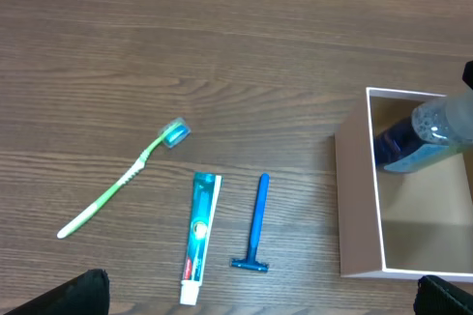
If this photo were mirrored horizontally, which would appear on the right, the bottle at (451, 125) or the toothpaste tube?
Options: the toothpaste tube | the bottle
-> the toothpaste tube
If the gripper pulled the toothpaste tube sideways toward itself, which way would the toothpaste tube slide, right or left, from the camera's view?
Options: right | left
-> right
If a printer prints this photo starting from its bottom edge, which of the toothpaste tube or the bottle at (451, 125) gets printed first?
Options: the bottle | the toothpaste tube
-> the toothpaste tube
